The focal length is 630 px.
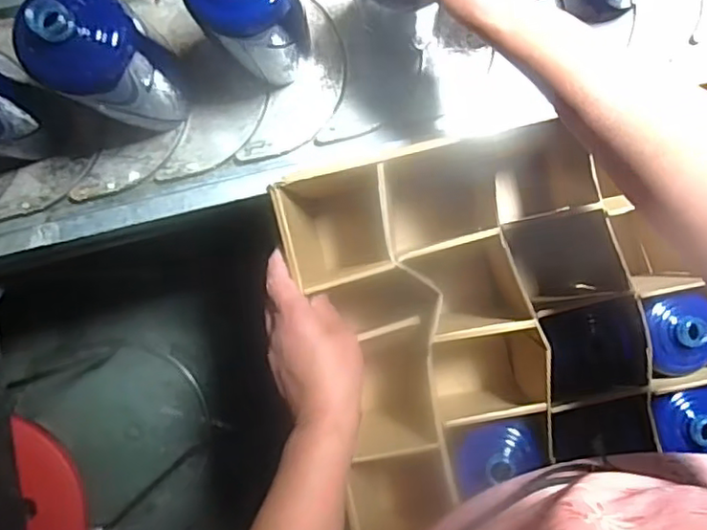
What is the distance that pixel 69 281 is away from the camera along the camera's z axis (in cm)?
127.3

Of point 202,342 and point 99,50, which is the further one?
point 202,342

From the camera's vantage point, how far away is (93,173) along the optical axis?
2.048ft

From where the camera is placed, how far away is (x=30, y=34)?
449mm

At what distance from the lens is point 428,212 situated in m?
0.687

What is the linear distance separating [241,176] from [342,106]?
0.386ft

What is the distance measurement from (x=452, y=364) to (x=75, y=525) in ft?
1.897

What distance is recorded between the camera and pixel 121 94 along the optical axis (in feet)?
1.844

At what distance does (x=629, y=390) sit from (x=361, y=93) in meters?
0.370

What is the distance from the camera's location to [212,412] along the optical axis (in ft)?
4.358

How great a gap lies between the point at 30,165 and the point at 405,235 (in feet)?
1.186

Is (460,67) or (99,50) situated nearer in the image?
(99,50)

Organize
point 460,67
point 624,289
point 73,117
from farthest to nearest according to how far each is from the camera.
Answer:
point 460,67 > point 73,117 > point 624,289

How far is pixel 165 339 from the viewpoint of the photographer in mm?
1310

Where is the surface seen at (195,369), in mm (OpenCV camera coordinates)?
(-297, 200, 1315)

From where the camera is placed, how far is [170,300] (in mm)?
1303

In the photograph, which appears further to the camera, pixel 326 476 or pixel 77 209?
pixel 77 209

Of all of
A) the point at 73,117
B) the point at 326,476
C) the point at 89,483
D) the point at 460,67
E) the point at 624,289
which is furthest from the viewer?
the point at 89,483

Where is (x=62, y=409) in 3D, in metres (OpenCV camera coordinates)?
(-0.526, 0.264, 1.296)

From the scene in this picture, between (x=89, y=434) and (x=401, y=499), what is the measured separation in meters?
0.812

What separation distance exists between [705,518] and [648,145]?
0.619 ft

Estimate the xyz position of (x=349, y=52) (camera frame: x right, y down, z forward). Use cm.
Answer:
(-0.1, -21.1, 61.1)

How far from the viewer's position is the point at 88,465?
4.251ft
